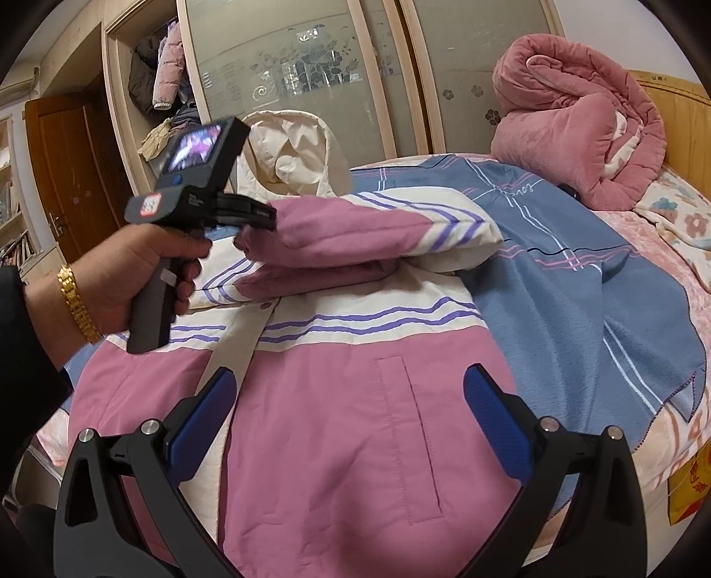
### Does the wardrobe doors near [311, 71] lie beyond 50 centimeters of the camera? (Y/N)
Y

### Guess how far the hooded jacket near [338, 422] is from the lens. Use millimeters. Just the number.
190

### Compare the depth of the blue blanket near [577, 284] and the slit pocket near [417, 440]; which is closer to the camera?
slit pocket

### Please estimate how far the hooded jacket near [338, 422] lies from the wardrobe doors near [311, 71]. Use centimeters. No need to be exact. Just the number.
123

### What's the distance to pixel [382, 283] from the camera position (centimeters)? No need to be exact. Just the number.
32

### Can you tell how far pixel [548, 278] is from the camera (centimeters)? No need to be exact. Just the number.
25

